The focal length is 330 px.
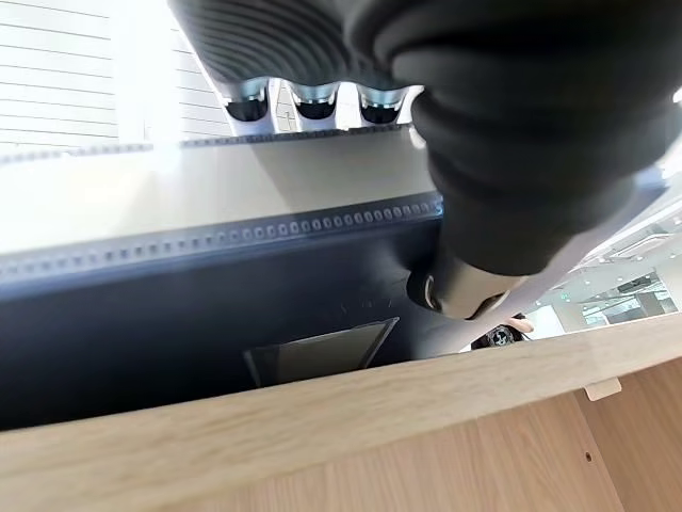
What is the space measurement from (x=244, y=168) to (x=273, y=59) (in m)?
0.026

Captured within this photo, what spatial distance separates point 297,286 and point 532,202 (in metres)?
0.065

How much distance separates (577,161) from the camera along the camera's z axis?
54 millimetres

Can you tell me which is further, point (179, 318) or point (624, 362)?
point (624, 362)

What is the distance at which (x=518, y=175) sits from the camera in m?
0.060

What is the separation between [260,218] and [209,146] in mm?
28

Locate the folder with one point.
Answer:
(192, 310)

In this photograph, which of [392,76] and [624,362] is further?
[624,362]

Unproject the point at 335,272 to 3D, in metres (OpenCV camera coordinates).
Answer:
(-0.004, 0.000, 0.102)

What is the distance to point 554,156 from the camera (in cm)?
5.5

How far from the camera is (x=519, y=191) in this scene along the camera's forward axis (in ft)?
0.205

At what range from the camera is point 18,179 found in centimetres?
7.1

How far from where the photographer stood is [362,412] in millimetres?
79

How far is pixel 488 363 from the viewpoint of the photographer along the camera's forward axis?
0.101 m

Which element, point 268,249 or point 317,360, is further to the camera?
point 317,360

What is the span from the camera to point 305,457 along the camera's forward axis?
0.230 feet

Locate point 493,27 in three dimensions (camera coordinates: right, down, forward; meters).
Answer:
(0.020, -0.034, 0.047)
